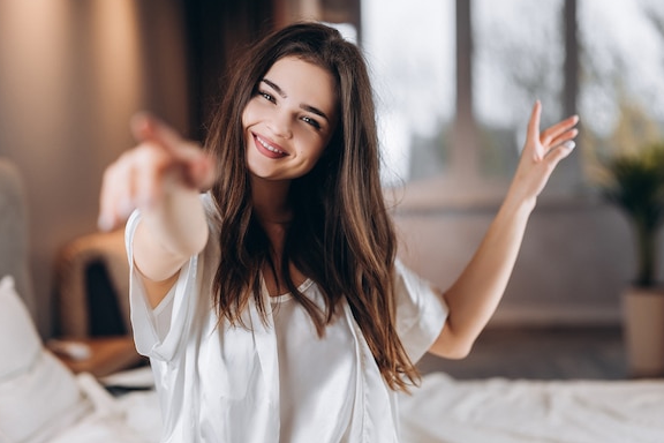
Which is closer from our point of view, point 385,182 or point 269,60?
point 269,60

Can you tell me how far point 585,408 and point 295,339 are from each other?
3.35 ft

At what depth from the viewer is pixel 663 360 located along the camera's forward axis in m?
4.36

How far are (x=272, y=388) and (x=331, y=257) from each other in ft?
0.86

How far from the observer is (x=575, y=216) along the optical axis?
5454mm

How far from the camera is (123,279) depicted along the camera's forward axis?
331 cm

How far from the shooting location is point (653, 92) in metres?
5.40

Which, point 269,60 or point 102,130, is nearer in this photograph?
point 269,60

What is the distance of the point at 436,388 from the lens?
230cm

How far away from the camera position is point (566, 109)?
5413 millimetres

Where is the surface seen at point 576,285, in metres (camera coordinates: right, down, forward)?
(1.66, 0.43, 5.51)

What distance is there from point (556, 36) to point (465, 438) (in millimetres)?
4095

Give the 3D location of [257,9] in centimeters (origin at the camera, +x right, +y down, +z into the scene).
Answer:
(-48, -137, 527)

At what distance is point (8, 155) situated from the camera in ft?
9.46

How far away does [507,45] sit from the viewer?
5.46 m

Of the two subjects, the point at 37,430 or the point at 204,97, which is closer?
the point at 37,430

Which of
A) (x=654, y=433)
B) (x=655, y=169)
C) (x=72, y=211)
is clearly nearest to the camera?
(x=654, y=433)

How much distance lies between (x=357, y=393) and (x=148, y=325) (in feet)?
1.28

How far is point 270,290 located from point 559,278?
443cm

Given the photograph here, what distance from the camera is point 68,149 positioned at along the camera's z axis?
11.4 ft

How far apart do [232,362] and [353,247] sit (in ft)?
0.94

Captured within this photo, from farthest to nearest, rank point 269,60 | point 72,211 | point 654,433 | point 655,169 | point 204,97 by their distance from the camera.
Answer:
point 204,97 > point 655,169 > point 72,211 > point 654,433 > point 269,60

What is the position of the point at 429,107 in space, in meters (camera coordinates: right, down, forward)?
(0.67, -0.78, 5.56)
